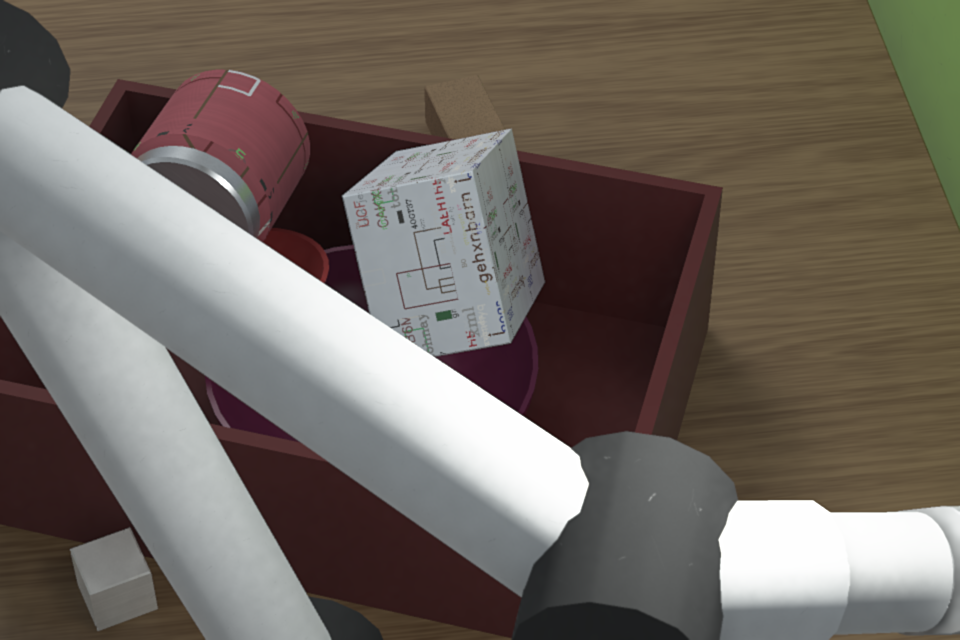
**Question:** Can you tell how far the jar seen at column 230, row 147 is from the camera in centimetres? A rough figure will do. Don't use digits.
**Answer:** One hundred twenty-one centimetres.

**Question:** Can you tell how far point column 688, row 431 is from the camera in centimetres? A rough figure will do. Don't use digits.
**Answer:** One hundred twenty-nine centimetres.

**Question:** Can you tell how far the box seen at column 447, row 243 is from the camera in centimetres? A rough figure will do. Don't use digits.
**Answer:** One hundred thirteen centimetres.

